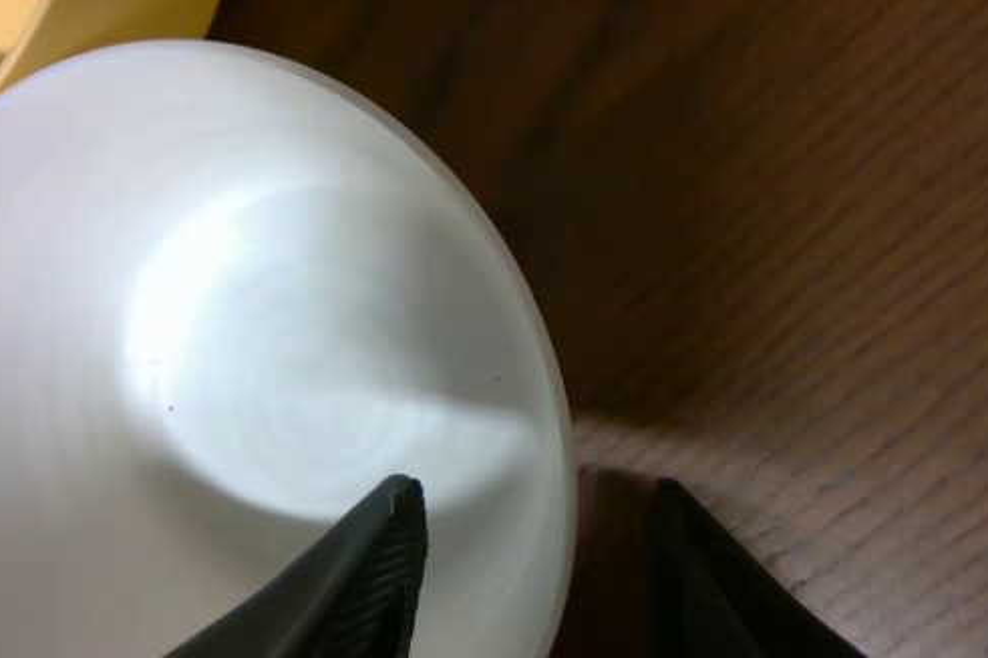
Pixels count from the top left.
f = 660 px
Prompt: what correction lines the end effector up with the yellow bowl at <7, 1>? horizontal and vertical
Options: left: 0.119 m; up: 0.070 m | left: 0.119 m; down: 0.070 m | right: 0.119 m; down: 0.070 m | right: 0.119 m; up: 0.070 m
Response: left: 0.119 m; up: 0.070 m

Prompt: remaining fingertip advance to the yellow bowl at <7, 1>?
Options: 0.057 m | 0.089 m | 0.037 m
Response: 0.089 m

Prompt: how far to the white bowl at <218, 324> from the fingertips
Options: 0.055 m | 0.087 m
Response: 0.087 m

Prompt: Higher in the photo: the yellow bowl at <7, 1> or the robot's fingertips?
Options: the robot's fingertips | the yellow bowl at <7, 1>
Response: the yellow bowl at <7, 1>

